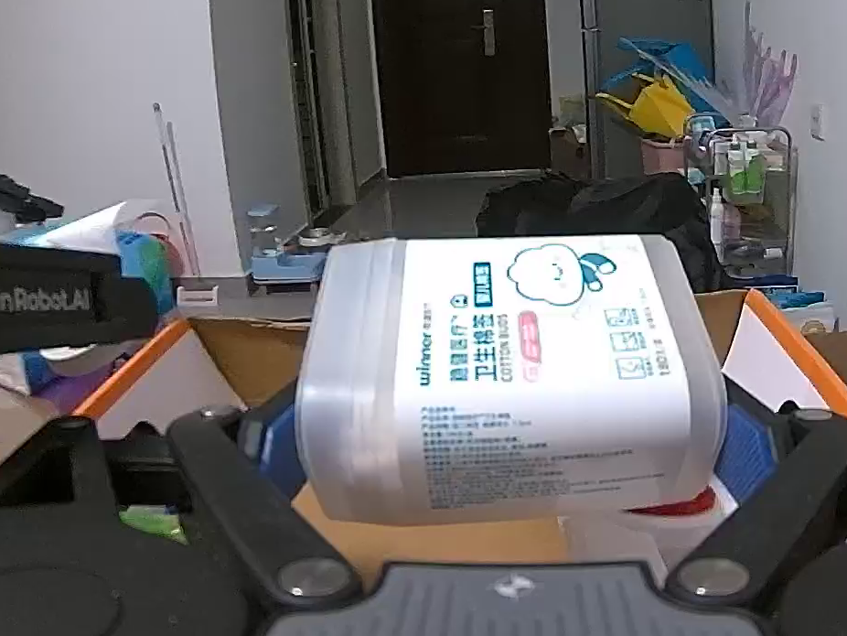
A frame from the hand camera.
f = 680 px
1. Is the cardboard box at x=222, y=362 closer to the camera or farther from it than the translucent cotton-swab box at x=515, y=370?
farther
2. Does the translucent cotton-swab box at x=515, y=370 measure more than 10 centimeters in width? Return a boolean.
false
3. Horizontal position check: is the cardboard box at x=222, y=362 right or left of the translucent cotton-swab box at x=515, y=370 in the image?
left
